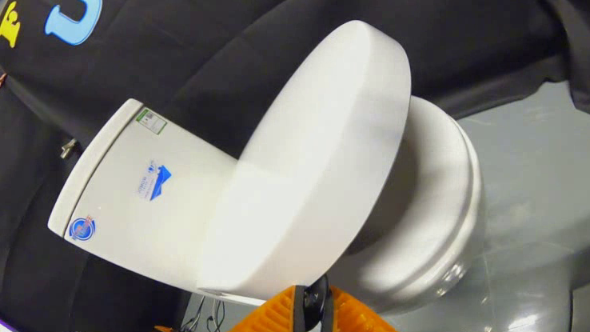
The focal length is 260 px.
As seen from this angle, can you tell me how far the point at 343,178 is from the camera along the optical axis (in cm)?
10.6

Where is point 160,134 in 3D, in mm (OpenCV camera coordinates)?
(-276, -78, 484)

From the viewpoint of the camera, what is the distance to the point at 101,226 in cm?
35.0

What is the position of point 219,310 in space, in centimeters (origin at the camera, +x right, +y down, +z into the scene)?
(-29.8, 61.8, 81.9)

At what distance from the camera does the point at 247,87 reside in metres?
0.688

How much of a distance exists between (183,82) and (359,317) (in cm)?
80.4

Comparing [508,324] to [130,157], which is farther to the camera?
[130,157]

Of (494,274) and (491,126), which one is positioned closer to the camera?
(494,274)

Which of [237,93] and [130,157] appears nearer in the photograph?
[130,157]

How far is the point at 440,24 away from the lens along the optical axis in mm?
437

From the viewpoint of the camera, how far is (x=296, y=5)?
0.476m

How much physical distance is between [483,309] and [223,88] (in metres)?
0.853

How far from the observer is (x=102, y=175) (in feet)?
1.235

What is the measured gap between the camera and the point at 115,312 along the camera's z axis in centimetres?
79.0

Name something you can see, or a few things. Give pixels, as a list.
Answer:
- seat (441,203)
- toilet lid (313,163)

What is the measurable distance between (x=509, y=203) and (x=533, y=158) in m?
0.134

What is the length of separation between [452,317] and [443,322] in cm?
2.1

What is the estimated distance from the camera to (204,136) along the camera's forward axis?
88.8cm
